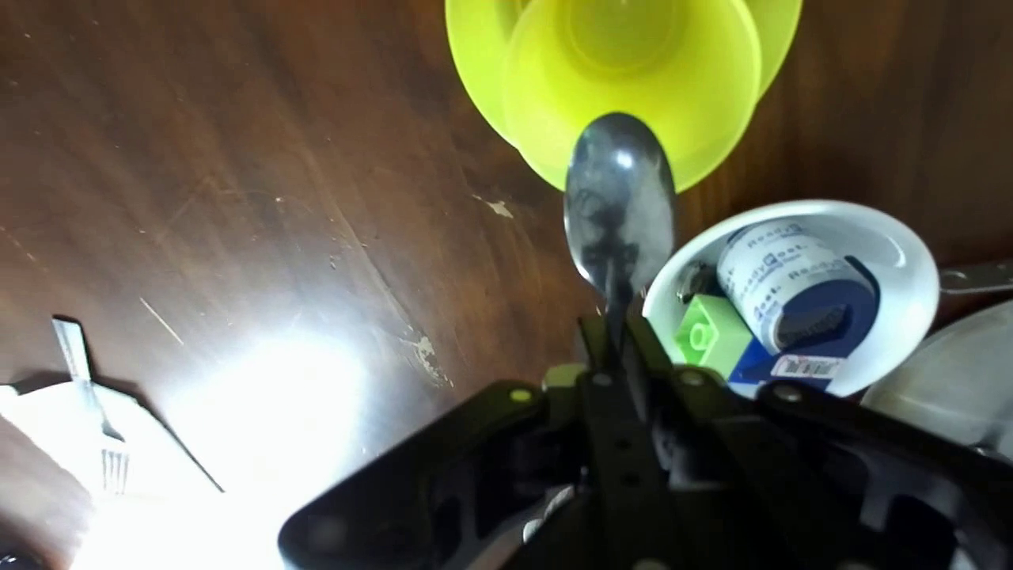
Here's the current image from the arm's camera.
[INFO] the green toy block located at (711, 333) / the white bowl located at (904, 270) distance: 9.5 centimetres
